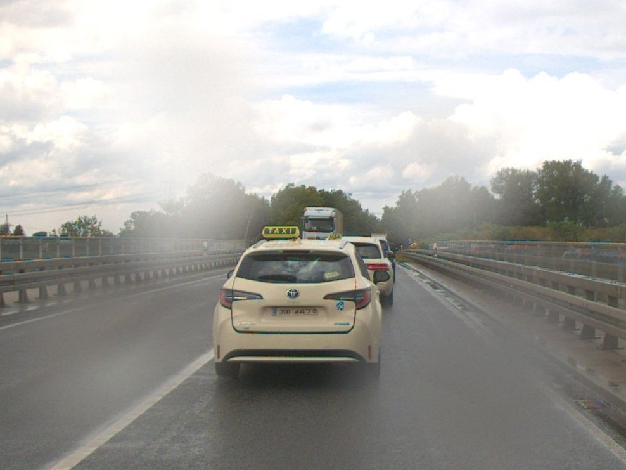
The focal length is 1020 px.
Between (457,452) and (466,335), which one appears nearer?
(457,452)

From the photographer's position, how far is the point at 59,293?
25.8m

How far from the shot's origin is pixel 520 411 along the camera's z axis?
29.2ft

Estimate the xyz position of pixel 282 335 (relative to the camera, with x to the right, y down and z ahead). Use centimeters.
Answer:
(-30, 93, 997)

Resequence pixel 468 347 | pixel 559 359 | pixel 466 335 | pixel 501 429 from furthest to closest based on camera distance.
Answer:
pixel 466 335
pixel 468 347
pixel 559 359
pixel 501 429

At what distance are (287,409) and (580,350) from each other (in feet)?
15.3

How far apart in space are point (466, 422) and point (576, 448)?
122 centimetres

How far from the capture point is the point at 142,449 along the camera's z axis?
739 cm

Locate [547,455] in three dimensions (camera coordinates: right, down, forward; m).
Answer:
(1.63, 1.46, 7.02)

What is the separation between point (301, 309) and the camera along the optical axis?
9968 mm

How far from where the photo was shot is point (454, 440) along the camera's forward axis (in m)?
7.64

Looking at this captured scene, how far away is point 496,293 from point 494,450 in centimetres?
1778

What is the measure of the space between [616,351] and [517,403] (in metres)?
3.67

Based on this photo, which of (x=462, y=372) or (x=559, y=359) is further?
(x=559, y=359)

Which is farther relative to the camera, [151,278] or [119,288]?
[151,278]

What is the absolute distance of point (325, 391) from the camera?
10.1 m

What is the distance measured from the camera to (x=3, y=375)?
11.3m

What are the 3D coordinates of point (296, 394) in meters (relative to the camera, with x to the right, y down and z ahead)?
(-0.16, 1.47, 9.95)

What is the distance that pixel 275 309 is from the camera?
10036 mm

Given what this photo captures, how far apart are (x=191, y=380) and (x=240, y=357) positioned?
3.46 feet

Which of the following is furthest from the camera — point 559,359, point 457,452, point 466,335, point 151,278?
point 151,278

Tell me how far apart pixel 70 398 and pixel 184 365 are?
261 cm

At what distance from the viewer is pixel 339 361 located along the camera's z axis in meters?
9.91
